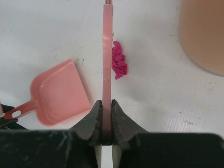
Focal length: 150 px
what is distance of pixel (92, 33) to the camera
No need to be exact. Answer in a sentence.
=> The z-distance from the camera to pixel (92, 33) is 42 centimeters.
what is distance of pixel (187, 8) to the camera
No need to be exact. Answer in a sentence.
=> The z-distance from the camera to pixel (187, 8) is 35 centimeters.
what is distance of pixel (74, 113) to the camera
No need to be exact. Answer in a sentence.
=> The z-distance from the camera to pixel (74, 113) is 39 centimeters.
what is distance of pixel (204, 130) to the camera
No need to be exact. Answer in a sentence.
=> The z-distance from the camera to pixel (204, 130) is 30 centimeters.
